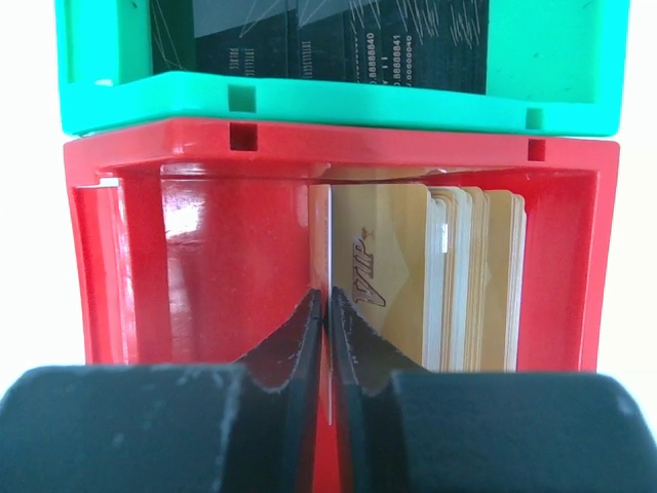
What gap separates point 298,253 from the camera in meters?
0.185

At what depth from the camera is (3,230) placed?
6.11 inches

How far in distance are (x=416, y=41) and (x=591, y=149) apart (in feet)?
0.276

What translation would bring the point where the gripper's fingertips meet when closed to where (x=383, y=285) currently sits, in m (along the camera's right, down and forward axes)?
(0.024, -0.004, 0.020)

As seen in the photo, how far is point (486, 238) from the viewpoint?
165 mm

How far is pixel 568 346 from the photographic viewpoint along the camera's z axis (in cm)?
14.7

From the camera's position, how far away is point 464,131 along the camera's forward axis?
0.119 m

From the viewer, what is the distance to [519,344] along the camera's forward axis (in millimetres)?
169

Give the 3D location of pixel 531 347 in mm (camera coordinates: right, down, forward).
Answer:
(83, 40, 164)

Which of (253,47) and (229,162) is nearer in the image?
(229,162)

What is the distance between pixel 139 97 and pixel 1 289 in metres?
0.111

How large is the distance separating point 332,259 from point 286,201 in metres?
0.033

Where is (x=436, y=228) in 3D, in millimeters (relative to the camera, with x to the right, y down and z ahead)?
(43, -9, 160)

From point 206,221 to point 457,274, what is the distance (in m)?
0.108

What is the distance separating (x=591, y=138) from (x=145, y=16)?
0.165m

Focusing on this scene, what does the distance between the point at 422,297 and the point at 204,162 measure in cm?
10.0

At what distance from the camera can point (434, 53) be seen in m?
0.172

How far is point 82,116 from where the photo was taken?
0.400ft

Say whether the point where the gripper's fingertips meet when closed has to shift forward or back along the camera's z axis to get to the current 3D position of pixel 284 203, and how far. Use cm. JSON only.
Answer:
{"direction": "forward", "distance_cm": 3.0}

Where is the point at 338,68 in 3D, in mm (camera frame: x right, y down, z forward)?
(4, -76, 164)

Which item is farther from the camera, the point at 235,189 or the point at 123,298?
the point at 235,189

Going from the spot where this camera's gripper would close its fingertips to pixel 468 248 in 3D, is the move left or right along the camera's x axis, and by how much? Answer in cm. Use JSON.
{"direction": "right", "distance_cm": 5.8}

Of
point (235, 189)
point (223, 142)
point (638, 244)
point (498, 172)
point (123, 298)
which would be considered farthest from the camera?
point (638, 244)

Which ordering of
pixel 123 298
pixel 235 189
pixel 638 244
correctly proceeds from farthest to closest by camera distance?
pixel 638 244 > pixel 235 189 > pixel 123 298

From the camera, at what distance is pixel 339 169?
4.97 inches

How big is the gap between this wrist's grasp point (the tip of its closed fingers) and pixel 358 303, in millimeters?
31

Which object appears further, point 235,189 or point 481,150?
point 235,189
